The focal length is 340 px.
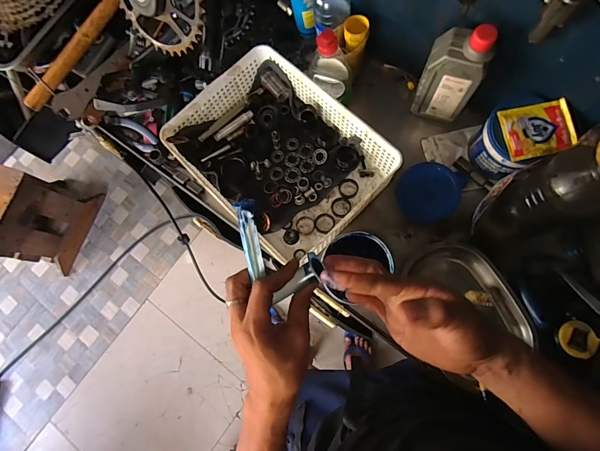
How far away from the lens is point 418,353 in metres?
0.336

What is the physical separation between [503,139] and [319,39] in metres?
0.306

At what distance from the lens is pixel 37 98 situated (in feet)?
2.140

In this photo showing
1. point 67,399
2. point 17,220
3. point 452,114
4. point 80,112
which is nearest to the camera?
point 452,114

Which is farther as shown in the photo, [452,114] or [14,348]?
[14,348]

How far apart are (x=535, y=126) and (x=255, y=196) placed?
44.6 centimetres

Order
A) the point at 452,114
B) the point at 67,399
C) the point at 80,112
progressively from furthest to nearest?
1. the point at 67,399
2. the point at 80,112
3. the point at 452,114

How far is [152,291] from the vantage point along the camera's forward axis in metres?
1.465

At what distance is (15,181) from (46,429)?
0.984m

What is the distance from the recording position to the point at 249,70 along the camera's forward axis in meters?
0.602

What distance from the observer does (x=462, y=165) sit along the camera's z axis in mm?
566

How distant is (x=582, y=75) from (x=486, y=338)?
0.397m

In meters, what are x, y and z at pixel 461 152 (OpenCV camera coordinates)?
(0.283, -0.128, 0.580)

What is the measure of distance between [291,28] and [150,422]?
145.8 cm

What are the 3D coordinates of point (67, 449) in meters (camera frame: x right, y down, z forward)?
(-0.916, 0.883, 1.348)

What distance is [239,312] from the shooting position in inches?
13.33

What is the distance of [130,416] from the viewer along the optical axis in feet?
4.399

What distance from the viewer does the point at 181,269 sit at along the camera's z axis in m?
1.488

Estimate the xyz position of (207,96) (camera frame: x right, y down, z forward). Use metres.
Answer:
(-0.156, -0.219, 0.575)

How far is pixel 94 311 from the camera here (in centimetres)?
146.8

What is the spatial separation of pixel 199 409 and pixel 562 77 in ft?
4.995

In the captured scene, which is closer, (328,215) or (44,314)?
(328,215)

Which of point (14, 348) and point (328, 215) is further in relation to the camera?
point (14, 348)
